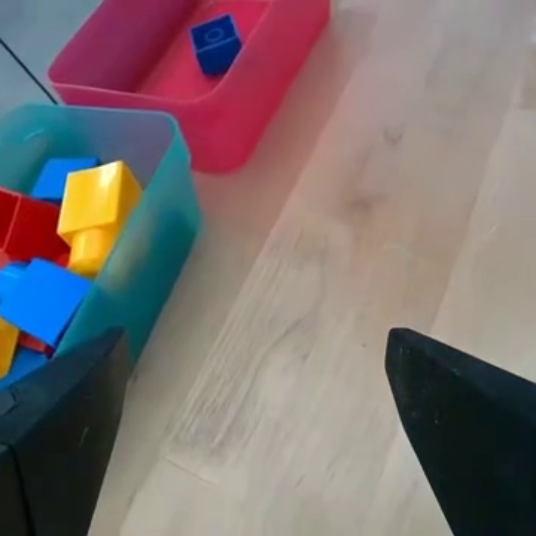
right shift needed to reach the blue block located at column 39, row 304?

no

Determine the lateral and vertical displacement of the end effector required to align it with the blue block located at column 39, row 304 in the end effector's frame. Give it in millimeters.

left 85 millimeters, then down 28 millimeters

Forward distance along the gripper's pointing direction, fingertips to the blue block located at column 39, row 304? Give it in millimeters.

around 93 millimeters

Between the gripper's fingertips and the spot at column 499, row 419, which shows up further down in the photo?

the spot at column 499, row 419

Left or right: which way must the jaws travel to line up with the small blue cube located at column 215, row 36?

left

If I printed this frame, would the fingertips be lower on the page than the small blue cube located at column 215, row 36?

yes

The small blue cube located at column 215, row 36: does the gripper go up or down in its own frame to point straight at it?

up

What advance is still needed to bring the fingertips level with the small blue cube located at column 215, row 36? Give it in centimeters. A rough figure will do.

around 29 centimeters

